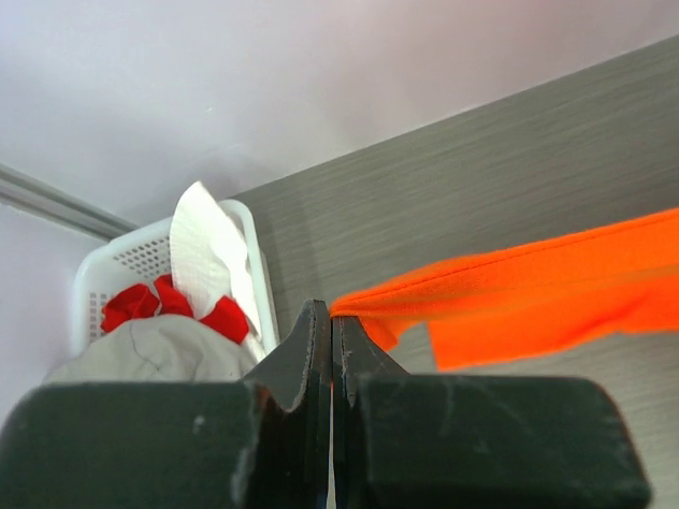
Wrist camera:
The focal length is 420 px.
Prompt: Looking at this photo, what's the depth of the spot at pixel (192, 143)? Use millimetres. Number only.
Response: 487

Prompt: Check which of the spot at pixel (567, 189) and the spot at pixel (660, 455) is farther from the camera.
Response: spot at pixel (567, 189)

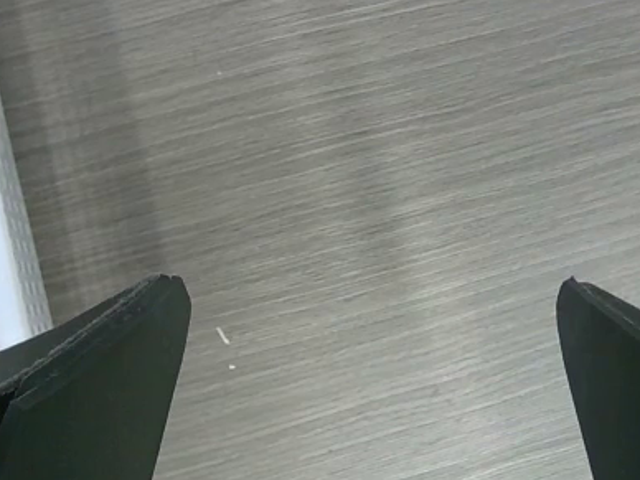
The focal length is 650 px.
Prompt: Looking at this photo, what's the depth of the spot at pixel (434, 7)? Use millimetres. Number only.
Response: 362

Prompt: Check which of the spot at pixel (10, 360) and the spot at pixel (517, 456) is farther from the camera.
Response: spot at pixel (517, 456)

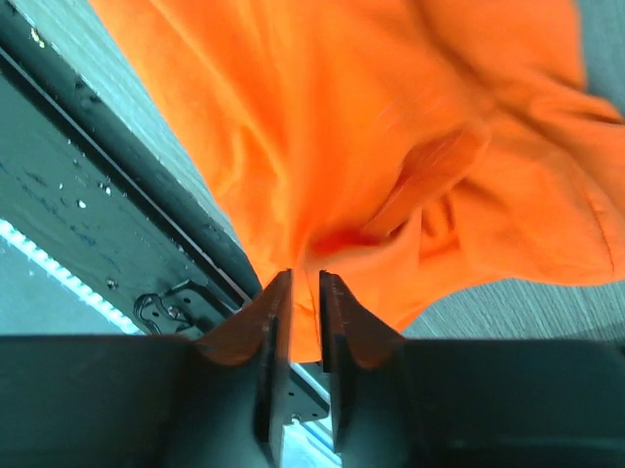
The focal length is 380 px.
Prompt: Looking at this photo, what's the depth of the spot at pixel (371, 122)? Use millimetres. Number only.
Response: 182

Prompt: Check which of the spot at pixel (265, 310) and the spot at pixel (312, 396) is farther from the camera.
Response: spot at pixel (312, 396)

